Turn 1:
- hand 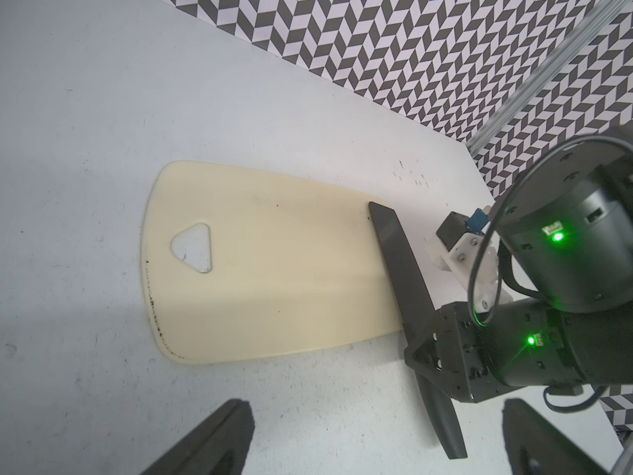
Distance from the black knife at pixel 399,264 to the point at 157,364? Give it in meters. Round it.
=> about 0.27 metres
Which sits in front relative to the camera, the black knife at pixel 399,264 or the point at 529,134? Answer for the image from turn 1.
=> the black knife at pixel 399,264
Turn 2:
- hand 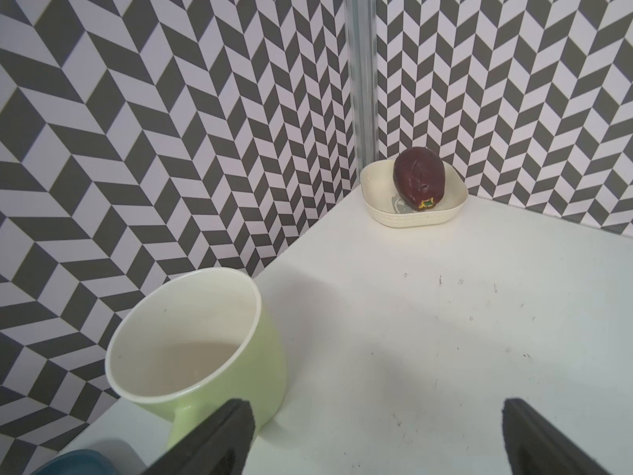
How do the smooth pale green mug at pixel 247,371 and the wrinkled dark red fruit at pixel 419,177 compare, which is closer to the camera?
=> the smooth pale green mug
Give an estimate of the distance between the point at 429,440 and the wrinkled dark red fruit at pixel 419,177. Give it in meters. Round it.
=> about 0.30 metres
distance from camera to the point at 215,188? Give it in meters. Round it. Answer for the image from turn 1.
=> about 0.30 metres
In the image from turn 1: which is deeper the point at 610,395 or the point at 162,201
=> the point at 610,395
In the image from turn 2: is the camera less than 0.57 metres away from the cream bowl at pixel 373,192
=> yes
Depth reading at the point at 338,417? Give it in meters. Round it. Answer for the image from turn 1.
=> about 0.23 metres
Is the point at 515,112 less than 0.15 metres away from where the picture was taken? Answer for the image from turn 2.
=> no
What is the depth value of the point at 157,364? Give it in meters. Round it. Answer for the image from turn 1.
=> about 0.20 metres
